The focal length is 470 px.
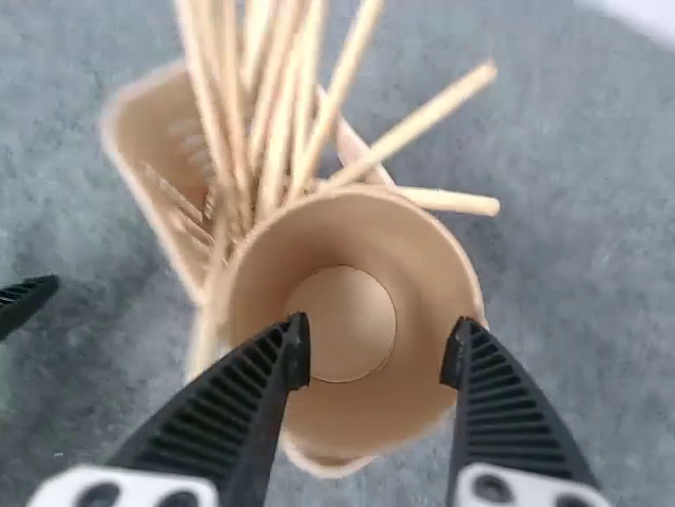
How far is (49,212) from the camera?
0.322m

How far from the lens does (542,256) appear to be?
1.076 ft

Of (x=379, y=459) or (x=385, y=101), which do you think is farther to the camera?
(x=385, y=101)

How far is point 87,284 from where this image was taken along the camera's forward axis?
313 millimetres

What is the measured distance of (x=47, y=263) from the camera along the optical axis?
31.5 centimetres

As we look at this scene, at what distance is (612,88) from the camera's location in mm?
360

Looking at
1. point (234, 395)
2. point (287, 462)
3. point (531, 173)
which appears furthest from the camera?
point (531, 173)

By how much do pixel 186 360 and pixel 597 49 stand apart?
0.377 meters

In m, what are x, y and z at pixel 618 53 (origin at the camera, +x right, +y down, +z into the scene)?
(0.209, -0.155, 0.367)

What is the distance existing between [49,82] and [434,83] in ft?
0.921

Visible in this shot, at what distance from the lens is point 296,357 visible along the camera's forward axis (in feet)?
0.402

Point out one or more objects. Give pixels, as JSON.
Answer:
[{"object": "chopsticks", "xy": [269, 117]}, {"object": "top cup", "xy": [348, 318]}]

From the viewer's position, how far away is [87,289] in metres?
0.312

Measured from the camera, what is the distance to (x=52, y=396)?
0.977 feet

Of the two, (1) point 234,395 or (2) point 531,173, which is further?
(2) point 531,173

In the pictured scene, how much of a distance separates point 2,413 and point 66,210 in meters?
0.134

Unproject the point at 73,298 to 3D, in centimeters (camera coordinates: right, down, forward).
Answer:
(-17.8, 2.9, 31.0)

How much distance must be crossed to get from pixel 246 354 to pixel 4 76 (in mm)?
357
